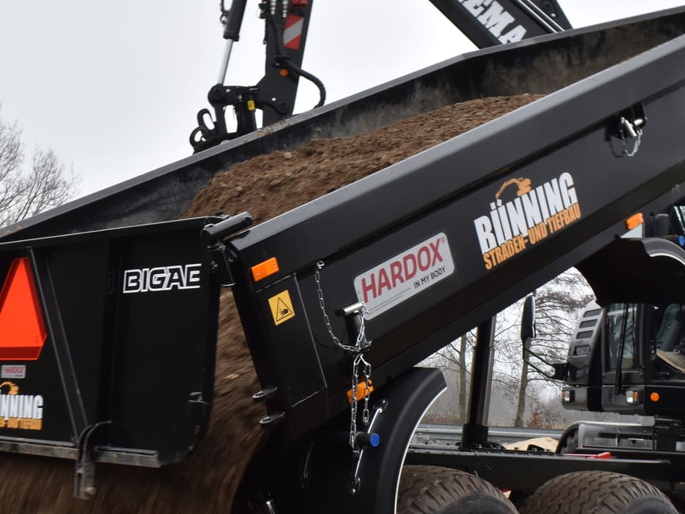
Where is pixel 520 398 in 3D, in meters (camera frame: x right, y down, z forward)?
(3.64, 2.91, 24.54)

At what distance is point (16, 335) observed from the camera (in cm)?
452

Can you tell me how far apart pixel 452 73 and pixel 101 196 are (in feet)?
8.13

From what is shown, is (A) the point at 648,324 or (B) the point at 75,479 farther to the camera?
(A) the point at 648,324

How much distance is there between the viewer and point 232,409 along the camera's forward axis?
398 cm

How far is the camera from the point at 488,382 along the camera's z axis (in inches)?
242

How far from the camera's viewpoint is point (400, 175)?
425 cm

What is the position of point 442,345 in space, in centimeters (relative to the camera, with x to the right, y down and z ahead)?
(38, 34, 453)

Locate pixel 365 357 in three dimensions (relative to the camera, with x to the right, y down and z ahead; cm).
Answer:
(8, 35, 408)

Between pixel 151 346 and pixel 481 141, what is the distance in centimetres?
150

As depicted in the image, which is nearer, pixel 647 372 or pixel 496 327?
pixel 496 327

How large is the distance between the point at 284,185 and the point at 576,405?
418 cm

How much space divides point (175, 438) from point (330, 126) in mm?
3080

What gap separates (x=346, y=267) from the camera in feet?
13.3

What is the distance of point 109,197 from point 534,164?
2.12m

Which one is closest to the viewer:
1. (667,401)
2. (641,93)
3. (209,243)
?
(209,243)

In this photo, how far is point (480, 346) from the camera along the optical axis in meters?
6.02

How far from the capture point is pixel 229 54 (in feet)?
25.2

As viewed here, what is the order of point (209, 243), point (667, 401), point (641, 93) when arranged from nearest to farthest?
point (209, 243) → point (641, 93) → point (667, 401)

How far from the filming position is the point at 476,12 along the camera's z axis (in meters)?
8.30

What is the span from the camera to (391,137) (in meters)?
5.98

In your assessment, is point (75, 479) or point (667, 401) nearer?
point (75, 479)

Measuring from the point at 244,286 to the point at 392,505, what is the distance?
0.89m
